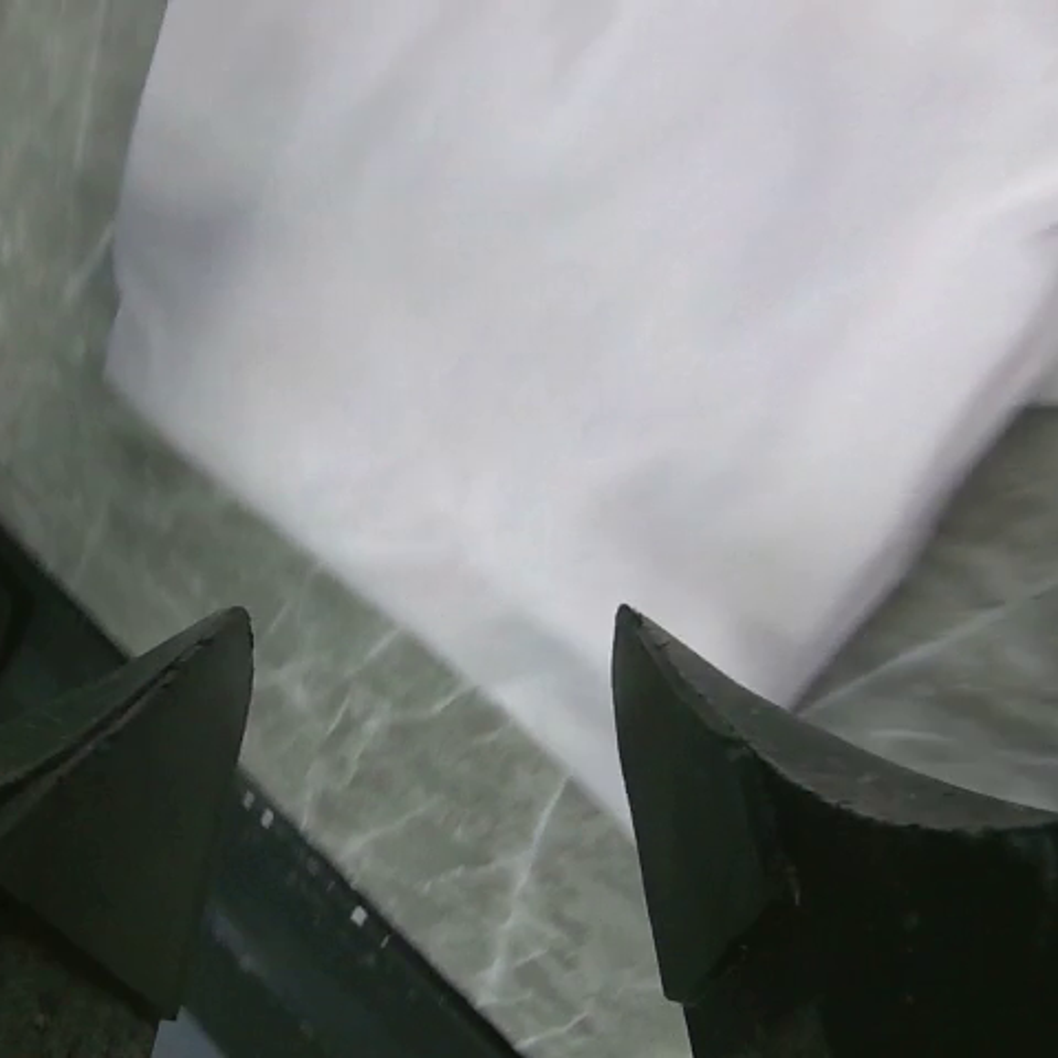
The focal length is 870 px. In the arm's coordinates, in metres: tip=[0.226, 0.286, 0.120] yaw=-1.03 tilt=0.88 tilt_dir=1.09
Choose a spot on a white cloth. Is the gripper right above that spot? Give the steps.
White cloth: pixel (565, 309)
Going straight down, the gripper lands at: (602, 559)
Error right in the picture ≈ -0.016 m
Error up in the picture ≈ 0.060 m
Picture right, in the arm's axes = (cos(yaw), sin(yaw)) = (cos(-1.03), sin(-1.03)) = (0.515, -0.857)
Picture up, in the arm's axes = (-sin(yaw), cos(yaw)) = (0.857, 0.515)
Move = error right × picture right + error up × picture up = -0.016 × (0.515, -0.857) + 0.060 × (0.857, 0.515) = (0.043, 0.045) m
Goal = tip + move = (0.226, 0.286) + (0.043, 0.045) = (0.269, 0.331) m
Distance to move = √(0.043² + 0.045²) = 0.062 m
Lined up (within 0.02 m)? 0.062 ≥ 0.02, so no
